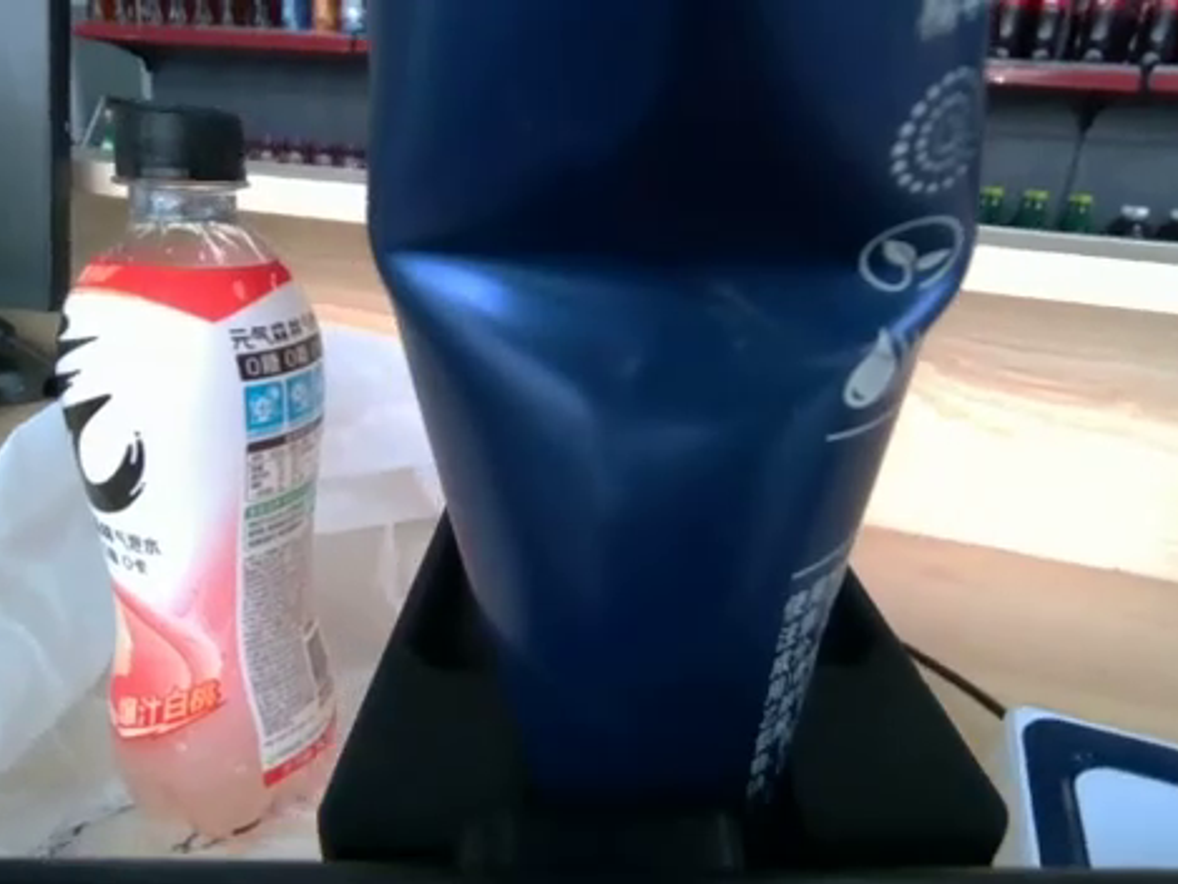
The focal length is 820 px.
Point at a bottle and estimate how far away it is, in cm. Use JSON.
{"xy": [197, 478], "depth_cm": 21.0}
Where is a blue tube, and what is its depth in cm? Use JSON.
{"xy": [661, 377], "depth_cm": 4.9}
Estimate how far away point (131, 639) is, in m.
0.234
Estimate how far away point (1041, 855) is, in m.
0.205
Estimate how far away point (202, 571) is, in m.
0.222
